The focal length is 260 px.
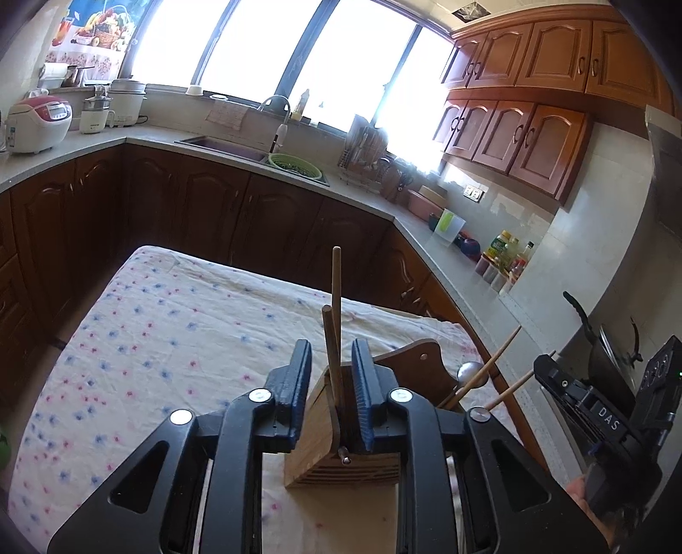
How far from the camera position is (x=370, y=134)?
1.34 meters

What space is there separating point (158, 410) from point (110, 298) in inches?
7.71

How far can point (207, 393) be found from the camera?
265 mm

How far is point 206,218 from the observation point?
1.16m

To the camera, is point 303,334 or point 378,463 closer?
point 378,463

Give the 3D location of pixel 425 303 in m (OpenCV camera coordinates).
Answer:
(0.339, 0.082, 0.877)

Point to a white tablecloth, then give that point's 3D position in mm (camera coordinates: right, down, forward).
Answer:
[179,333], at (-203, 73, 314)

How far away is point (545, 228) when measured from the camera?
0.91 m

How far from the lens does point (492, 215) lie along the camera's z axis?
4.179 ft

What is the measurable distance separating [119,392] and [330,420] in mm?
239

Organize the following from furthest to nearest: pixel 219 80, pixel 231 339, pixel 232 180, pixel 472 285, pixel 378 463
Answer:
pixel 219 80 > pixel 232 180 > pixel 472 285 > pixel 231 339 > pixel 378 463

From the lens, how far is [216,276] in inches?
17.23

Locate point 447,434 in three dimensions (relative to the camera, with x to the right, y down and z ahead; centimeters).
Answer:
(3.6, 4.6, 6.4)

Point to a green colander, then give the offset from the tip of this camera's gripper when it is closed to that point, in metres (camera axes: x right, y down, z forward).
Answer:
(294, 165), offset (-0.174, -0.631, 1.148)

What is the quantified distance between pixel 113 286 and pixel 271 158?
1162mm

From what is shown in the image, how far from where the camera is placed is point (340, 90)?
148.0cm

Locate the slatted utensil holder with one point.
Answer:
[341,463]

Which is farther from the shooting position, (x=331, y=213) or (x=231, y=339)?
(x=331, y=213)

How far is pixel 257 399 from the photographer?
0.07m

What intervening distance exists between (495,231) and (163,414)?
61.02 inches
